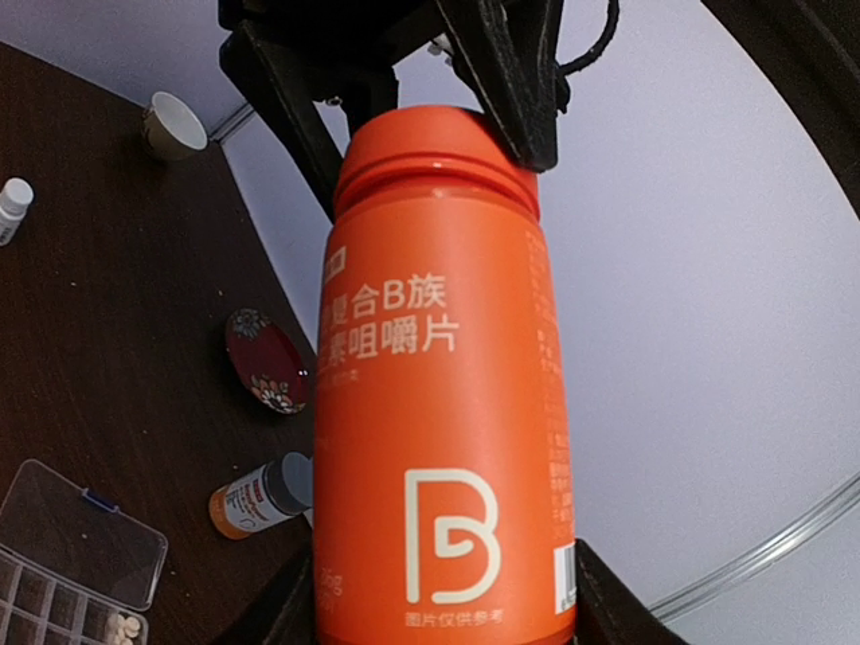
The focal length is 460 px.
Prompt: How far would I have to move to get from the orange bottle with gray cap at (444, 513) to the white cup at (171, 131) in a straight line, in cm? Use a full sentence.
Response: The white cup at (171, 131) lies at a distance from the orange bottle with gray cap at (444, 513) of about 71.9 centimeters.

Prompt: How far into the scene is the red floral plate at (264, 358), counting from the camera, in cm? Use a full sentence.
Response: From the lens, the red floral plate at (264, 358) is about 57.9 centimeters away.

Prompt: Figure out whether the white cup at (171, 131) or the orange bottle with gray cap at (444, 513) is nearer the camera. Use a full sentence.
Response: Out of the orange bottle with gray cap at (444, 513) and the white cup at (171, 131), closest to the camera is the orange bottle with gray cap.

